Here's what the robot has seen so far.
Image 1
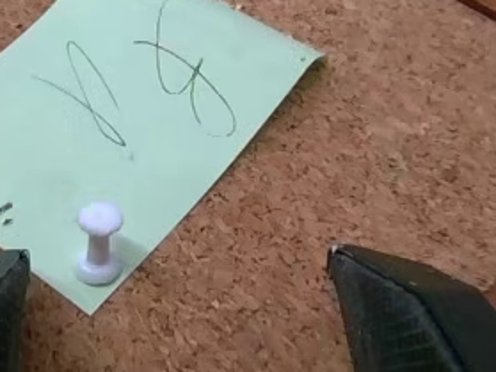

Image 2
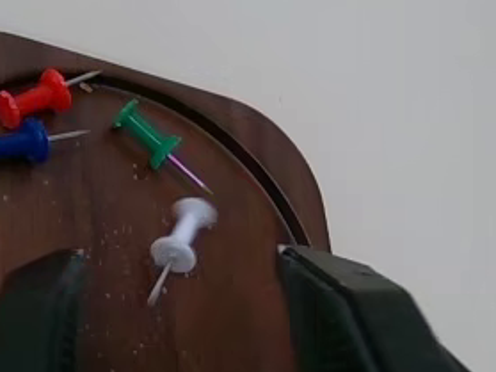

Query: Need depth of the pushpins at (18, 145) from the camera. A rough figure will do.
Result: roughly 12cm
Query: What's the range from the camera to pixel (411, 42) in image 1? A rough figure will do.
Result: roughly 15cm
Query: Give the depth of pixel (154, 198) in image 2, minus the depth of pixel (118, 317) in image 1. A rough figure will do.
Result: 3cm
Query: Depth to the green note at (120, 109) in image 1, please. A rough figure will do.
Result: roughly 13cm
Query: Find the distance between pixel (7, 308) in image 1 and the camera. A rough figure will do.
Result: roughly 9cm
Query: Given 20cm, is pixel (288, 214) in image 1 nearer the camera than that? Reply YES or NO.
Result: YES
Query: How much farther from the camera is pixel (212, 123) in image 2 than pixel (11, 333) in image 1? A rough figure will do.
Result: 6cm
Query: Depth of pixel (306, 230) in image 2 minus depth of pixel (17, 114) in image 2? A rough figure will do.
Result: roughly 3cm
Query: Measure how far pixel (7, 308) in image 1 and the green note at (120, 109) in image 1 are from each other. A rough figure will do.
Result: roughly 5cm
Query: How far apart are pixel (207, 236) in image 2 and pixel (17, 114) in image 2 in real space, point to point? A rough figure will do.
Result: roughly 4cm
